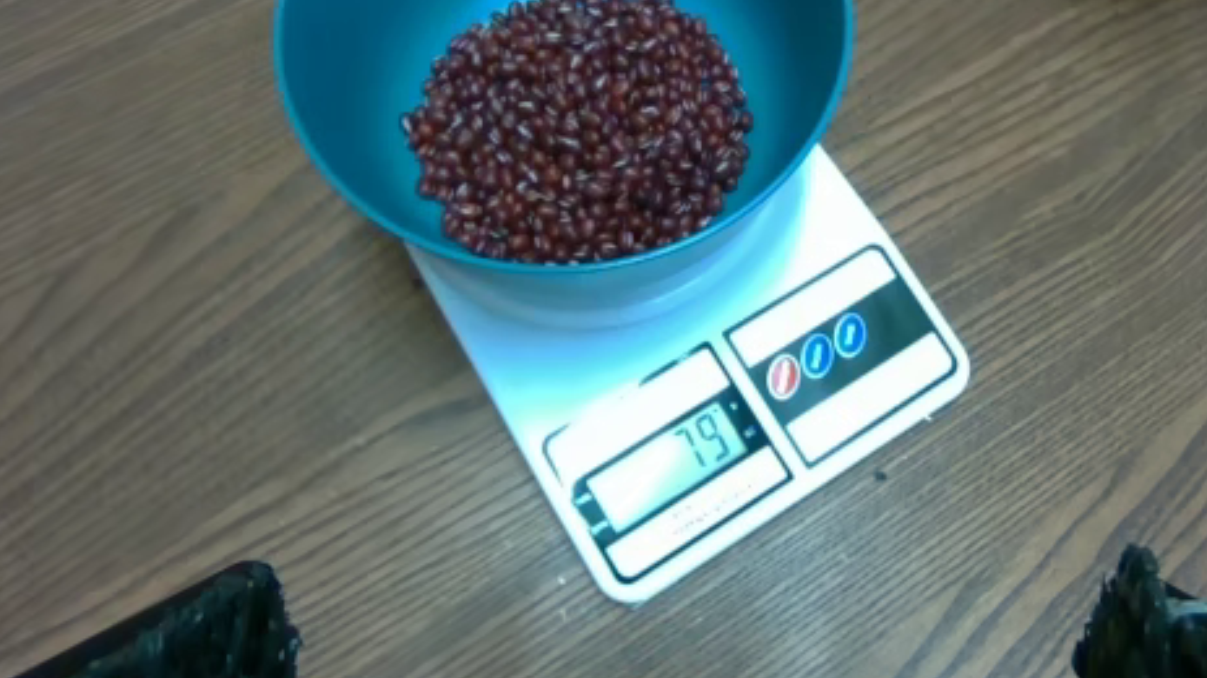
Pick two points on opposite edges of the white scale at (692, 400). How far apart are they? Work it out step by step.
Real size ~ 15.1 cm
Edge pixels: (512, 434), (875, 222)
Size in pixels = sqrt((875 - 512)**2 + (434 - 222)**2) = 420 px
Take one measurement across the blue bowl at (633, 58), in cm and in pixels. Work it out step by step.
Real size ~ 16.3 cm
Edge pixels: (275, 58), (848, 58)
Size in pixels = 848 - 275 = 573 px
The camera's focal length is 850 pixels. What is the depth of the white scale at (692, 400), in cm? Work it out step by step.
Depth = focal length * real size / size in pixels = 850 * 15.1 / 420 = 30.6 cm
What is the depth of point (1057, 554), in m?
0.298
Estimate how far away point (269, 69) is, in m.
0.355
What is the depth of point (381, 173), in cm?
27.4
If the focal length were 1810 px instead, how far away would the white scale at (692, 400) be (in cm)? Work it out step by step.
Depth = focal length * real size / size in pixels = 1810 * 15.1 / 420 = 65.1 cm
